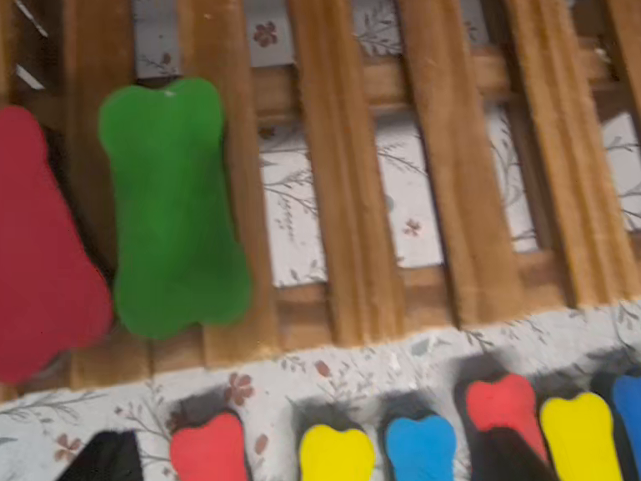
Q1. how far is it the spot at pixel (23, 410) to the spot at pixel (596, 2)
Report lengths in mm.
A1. 332

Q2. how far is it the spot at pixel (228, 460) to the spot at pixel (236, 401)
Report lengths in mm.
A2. 31

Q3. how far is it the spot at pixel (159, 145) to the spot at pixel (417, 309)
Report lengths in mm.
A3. 98

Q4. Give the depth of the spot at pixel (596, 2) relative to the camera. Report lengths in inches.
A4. 8.3

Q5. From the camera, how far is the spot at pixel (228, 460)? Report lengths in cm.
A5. 30.2

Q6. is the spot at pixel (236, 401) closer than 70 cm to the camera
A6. yes

